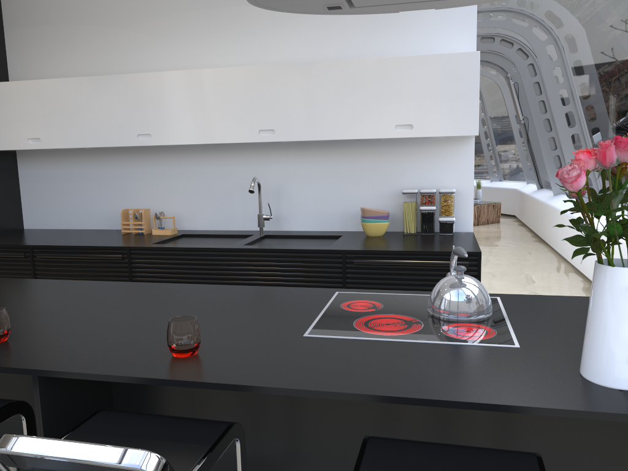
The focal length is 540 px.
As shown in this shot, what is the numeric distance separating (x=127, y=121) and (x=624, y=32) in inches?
169

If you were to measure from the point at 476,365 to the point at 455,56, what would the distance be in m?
2.50

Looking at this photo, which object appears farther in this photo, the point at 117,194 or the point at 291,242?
the point at 117,194

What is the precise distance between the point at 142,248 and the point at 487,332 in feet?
8.23

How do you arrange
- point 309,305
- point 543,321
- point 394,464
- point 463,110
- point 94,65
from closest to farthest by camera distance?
point 394,464
point 543,321
point 309,305
point 463,110
point 94,65

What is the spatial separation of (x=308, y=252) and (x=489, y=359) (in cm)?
193

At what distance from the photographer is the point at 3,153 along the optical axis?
4485 millimetres

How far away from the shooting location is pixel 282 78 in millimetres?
3666

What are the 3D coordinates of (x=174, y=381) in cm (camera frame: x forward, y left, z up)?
(139, 36, -37)

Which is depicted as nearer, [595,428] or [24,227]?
[595,428]

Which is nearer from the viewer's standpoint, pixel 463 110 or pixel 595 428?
pixel 595 428

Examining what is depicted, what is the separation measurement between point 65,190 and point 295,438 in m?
3.66

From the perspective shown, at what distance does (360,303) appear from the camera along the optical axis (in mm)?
2048

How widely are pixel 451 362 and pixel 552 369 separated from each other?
0.83 ft

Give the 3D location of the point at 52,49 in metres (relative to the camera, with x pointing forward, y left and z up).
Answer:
(4.40, 2.11, 1.50)

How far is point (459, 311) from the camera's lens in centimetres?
182

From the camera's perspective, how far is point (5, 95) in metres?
4.17

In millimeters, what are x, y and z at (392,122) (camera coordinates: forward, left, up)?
(3545, -514, 733)

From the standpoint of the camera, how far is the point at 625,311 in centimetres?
125

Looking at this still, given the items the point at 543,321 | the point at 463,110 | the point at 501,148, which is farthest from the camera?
the point at 501,148

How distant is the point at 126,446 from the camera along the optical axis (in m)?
1.29

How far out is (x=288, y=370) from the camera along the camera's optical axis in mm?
1433

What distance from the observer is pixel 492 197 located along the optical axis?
40.9 feet
